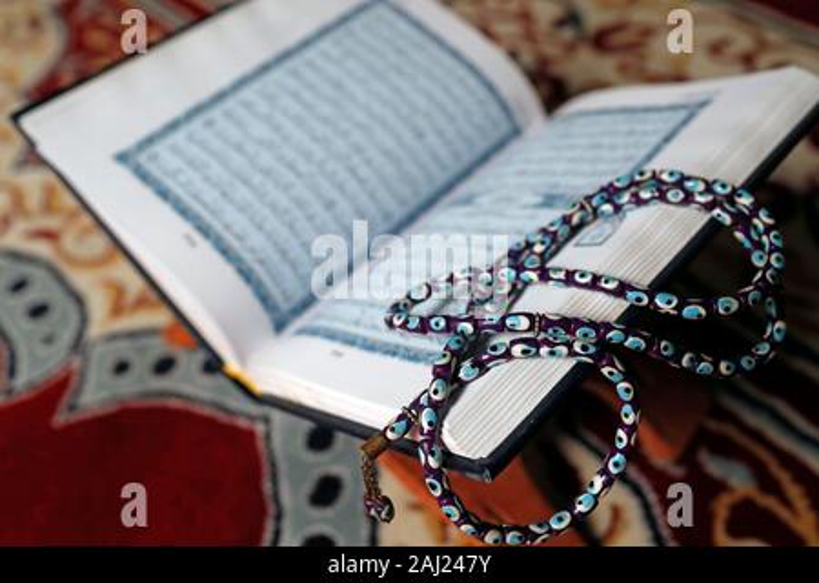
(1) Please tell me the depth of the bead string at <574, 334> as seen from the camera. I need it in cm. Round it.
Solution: 47 cm.
